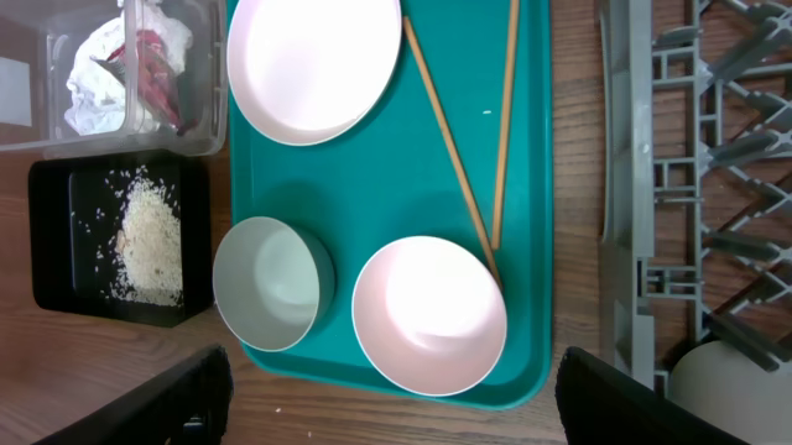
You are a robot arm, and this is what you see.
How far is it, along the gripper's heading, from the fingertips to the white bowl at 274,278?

roughly 271 millimeters

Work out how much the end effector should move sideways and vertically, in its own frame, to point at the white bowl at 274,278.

121 millimeters left, 150 millimeters down

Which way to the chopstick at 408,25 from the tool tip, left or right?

right

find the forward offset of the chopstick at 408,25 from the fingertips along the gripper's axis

roughly 303 millimeters

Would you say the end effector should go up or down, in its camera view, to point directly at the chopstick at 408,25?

up

